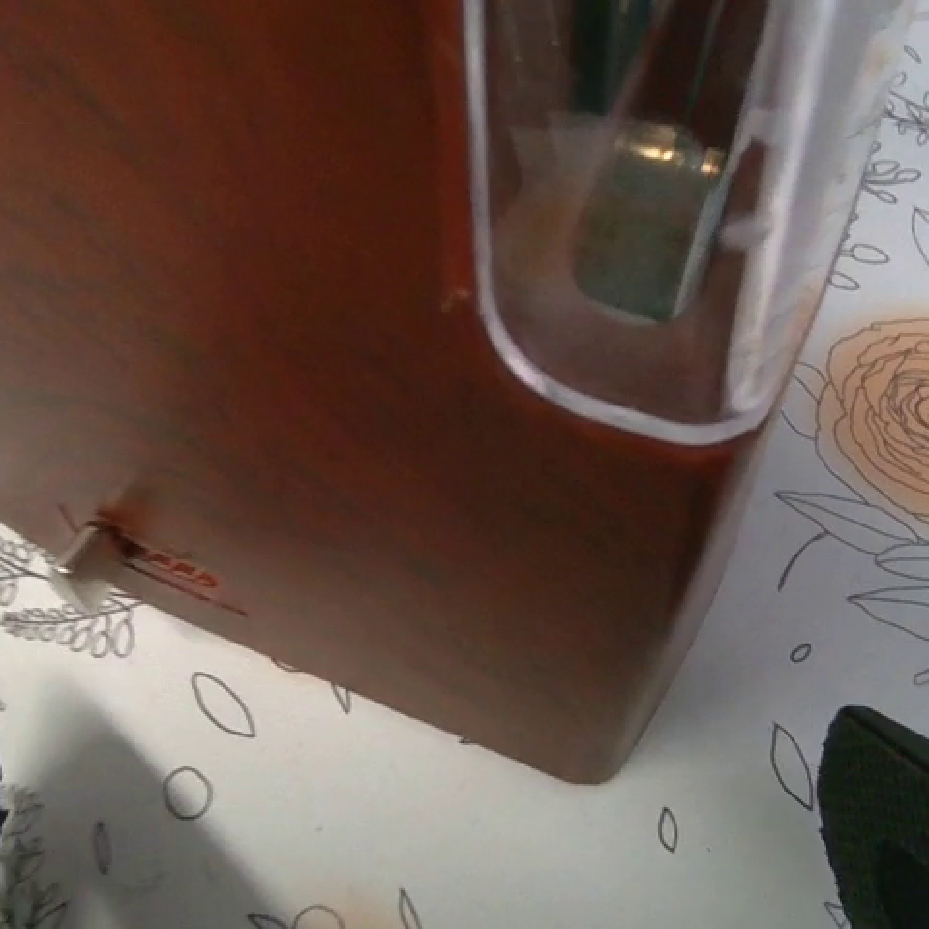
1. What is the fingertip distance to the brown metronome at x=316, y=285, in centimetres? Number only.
6.3
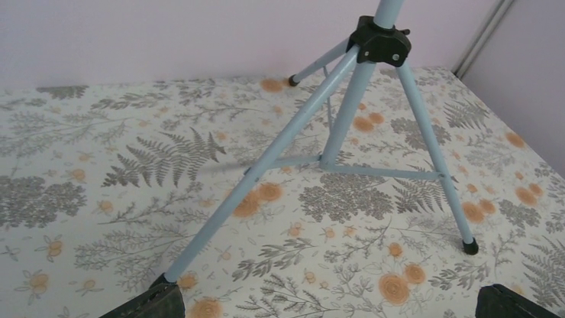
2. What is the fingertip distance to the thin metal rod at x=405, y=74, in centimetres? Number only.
27.8
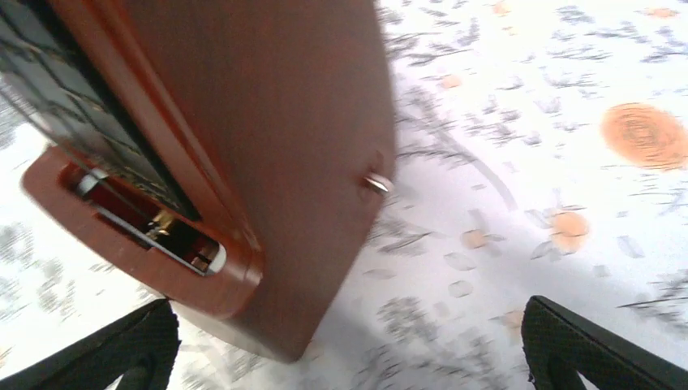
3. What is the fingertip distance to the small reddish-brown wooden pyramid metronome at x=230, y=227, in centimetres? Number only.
4.2
